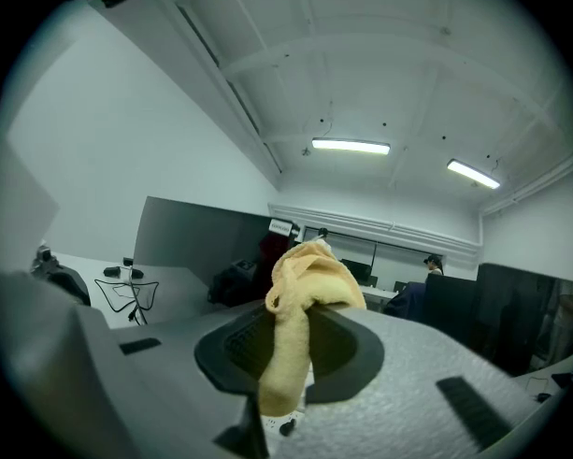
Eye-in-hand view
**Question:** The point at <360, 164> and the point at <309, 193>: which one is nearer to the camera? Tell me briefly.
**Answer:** Should be the point at <360, 164>.

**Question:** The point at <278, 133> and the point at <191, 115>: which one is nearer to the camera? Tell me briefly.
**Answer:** Should be the point at <191, 115>.

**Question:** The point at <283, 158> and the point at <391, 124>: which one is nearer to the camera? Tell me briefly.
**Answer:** Should be the point at <391, 124>.

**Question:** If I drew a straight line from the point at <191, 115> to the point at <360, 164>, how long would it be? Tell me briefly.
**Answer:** About 3.2 m, straight-line.

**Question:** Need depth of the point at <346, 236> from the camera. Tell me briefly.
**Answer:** It's about 3.3 m away.

